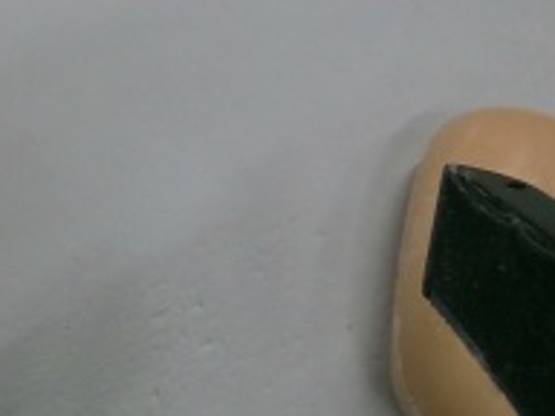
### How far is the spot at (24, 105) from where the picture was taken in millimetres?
150

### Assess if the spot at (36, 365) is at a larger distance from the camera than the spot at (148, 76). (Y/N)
N.

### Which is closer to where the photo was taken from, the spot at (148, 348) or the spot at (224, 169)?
spot at (148, 348)

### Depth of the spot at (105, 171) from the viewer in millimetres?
149

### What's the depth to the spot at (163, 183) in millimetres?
152

